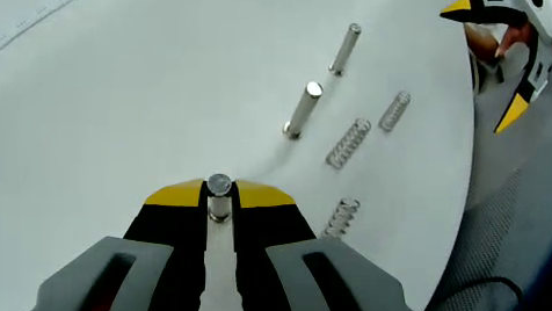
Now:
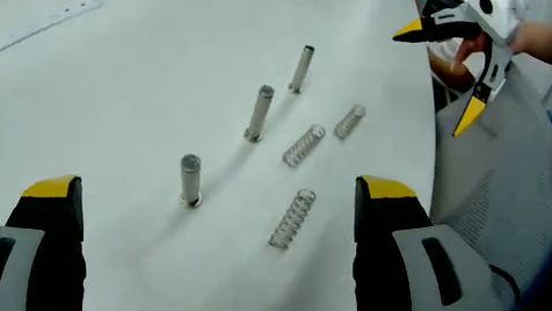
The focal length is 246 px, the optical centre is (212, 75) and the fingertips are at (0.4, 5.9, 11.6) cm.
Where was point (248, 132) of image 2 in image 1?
[289, 129]
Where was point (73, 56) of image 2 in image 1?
[87, 40]
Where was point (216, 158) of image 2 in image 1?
[254, 159]
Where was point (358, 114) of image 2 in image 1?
[404, 102]
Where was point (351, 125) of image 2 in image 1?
[397, 116]
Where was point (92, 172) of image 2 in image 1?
[129, 172]
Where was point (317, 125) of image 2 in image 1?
[362, 119]
